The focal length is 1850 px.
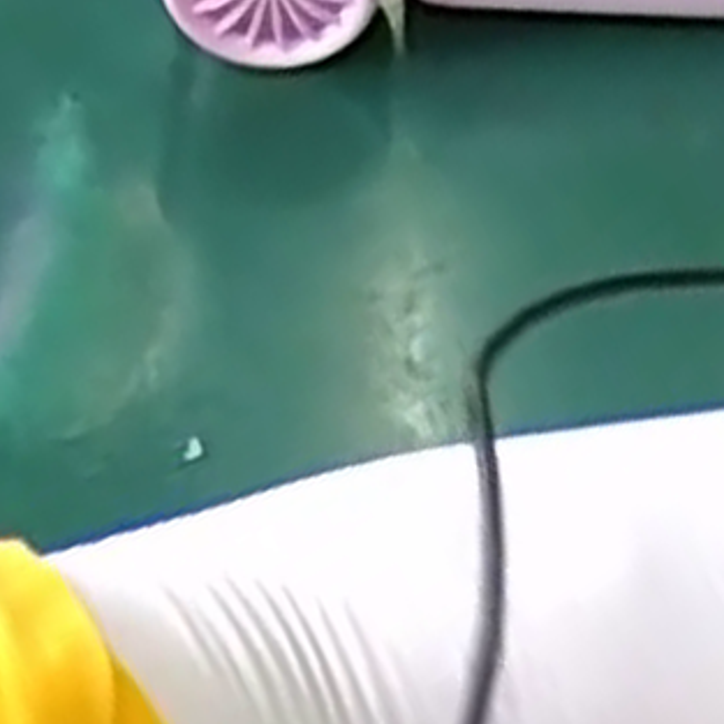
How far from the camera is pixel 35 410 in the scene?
400 millimetres

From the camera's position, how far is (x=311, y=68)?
0.48 m

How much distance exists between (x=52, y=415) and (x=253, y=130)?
4.30 inches

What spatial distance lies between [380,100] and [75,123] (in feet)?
0.26

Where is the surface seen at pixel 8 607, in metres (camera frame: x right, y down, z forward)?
(-0.043, 0.030, 0.237)

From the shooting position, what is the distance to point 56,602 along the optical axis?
9.41 inches

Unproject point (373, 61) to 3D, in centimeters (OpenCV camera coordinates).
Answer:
(0.3, -7.8, 48.0)

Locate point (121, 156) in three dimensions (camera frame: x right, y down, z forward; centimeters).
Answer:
(-5.9, -5.1, 46.1)

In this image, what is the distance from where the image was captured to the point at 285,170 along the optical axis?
471 millimetres

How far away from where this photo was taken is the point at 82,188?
1.464 feet

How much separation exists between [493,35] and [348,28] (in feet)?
0.14

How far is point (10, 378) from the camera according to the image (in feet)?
1.34

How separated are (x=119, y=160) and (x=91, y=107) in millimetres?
19

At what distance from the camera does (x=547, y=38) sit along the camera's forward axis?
1.592 feet

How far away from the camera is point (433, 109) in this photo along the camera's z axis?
1.578 feet

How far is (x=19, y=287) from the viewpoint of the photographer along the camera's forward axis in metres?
0.42

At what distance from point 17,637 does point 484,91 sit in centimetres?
28.2
